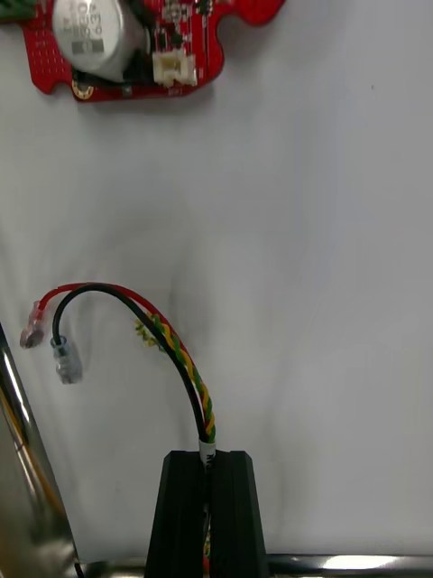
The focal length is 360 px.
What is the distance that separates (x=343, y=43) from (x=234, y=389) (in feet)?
0.36

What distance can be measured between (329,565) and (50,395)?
14.8 centimetres

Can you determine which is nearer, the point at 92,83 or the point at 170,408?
the point at 92,83

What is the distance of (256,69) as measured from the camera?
91 mm

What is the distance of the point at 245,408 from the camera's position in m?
0.13

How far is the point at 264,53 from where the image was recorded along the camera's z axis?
0.09 metres

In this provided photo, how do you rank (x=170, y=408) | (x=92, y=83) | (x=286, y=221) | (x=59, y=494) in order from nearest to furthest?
(x=92, y=83) < (x=286, y=221) < (x=170, y=408) < (x=59, y=494)

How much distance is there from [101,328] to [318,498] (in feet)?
0.38

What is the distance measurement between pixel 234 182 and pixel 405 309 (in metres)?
0.07

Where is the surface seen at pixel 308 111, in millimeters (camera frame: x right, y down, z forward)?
(27, -47, 94)

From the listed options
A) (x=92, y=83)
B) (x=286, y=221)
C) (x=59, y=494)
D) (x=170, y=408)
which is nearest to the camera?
(x=92, y=83)

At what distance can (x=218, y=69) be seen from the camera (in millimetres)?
81

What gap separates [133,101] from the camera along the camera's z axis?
0.312 ft

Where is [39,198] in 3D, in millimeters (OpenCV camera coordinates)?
(-51, -27, 107)

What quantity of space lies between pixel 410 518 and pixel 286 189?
5.95 inches

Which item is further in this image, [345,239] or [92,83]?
[345,239]

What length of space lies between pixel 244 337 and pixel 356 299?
0.04m

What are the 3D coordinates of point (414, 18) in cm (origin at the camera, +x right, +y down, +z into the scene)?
(5.0, -6.5, 8.5)

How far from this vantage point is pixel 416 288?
0.365 feet

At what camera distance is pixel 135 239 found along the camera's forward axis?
0.11 m

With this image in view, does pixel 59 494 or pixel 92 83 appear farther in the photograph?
pixel 59 494

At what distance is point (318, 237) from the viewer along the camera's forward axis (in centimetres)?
10.7

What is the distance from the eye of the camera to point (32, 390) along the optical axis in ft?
0.44
